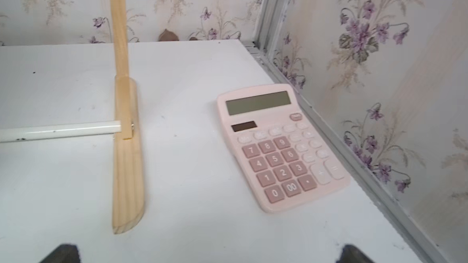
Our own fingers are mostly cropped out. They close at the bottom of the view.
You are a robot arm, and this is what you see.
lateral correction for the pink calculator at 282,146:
right
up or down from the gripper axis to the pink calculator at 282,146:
down
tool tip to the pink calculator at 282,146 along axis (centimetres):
19.4
